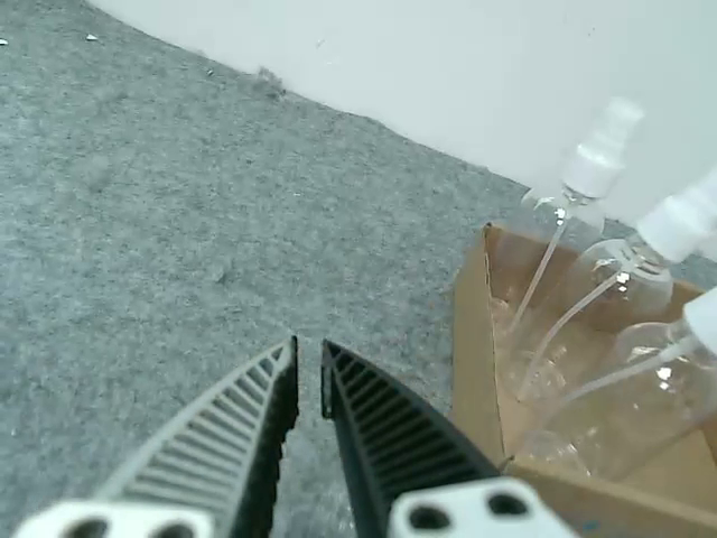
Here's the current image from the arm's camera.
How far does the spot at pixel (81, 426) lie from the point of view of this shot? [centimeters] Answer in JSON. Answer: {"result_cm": 22.4}
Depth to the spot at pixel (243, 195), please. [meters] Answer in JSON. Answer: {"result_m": 0.372}
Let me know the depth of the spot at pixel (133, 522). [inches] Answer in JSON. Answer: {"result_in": 2.8}
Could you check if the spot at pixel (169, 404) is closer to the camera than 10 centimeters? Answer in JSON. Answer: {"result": false}
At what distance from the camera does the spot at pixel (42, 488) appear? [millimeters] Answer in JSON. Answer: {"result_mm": 202}
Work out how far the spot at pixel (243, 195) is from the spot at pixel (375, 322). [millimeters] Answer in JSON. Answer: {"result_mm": 141}
